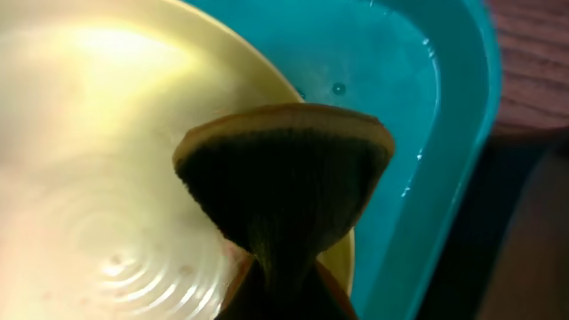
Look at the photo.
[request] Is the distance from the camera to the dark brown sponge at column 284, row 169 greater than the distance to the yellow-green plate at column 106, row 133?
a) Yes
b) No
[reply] b) No
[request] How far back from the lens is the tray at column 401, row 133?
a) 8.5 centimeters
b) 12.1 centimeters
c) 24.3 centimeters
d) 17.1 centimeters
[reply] b) 12.1 centimeters
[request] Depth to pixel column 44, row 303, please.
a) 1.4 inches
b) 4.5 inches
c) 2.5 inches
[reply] b) 4.5 inches
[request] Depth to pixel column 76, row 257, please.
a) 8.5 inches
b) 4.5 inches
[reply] b) 4.5 inches
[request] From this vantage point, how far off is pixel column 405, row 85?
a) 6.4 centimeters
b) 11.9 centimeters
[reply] b) 11.9 centimeters
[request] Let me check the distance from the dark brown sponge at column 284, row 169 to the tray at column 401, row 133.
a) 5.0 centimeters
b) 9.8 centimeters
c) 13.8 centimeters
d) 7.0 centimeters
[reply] d) 7.0 centimeters
